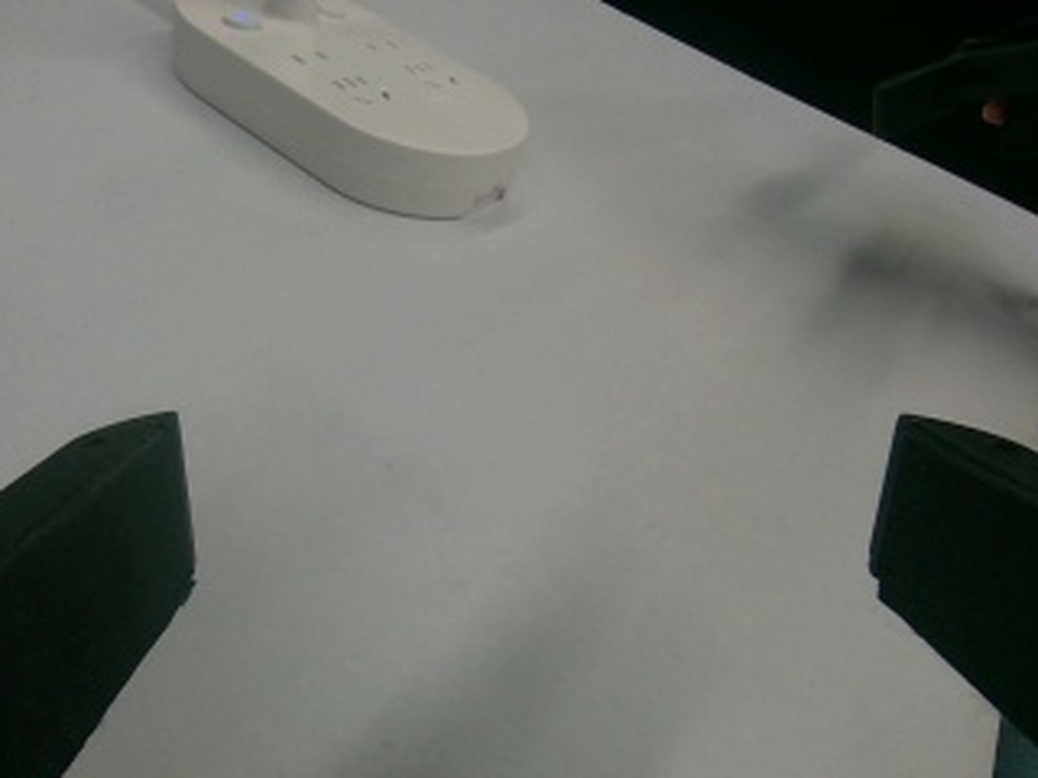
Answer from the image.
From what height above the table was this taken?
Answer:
The camera is at 0.155 m.
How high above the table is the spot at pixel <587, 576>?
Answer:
It's 0.000 m up.
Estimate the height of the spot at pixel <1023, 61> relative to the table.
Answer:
It's 0.103 m up.
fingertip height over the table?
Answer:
The tips are 0.074 m up.
